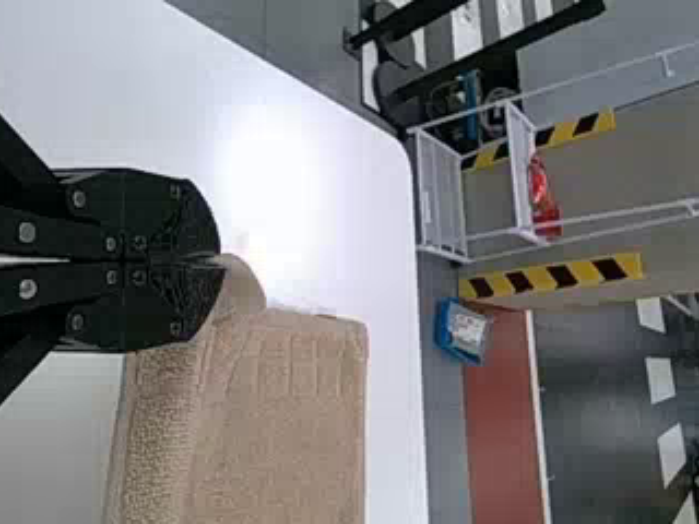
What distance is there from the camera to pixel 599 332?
4082 millimetres

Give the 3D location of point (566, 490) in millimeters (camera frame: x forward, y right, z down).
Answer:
(2886, 1372, 1443)

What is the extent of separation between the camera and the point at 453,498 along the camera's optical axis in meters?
1.93

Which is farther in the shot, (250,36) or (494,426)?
(494,426)

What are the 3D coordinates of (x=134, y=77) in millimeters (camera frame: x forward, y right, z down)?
(330, -146, -126)

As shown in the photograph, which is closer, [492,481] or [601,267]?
[601,267]

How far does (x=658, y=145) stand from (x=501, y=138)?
2.328 ft

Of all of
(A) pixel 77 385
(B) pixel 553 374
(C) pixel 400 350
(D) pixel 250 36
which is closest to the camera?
(A) pixel 77 385

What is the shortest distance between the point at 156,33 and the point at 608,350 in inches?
185.67

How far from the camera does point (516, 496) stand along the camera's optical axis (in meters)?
2.36

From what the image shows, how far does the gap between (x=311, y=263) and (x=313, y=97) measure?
163mm

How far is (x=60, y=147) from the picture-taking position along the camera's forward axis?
0.29 meters

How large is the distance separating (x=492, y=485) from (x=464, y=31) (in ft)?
8.30

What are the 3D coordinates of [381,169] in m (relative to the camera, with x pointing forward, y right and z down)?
(0.527, 0.036, -0.104)

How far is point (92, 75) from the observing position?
0.31 metres

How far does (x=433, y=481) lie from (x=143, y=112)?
1.86 m

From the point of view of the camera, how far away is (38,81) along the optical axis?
0.29m

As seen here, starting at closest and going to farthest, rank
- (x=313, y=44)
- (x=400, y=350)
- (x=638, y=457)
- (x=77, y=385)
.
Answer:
(x=77, y=385)
(x=400, y=350)
(x=313, y=44)
(x=638, y=457)

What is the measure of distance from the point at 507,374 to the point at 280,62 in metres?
1.92

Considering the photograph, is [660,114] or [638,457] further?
[638,457]

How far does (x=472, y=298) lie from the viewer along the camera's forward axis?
2.23m

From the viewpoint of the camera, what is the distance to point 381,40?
2.04m

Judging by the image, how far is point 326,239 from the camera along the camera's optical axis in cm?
44.9
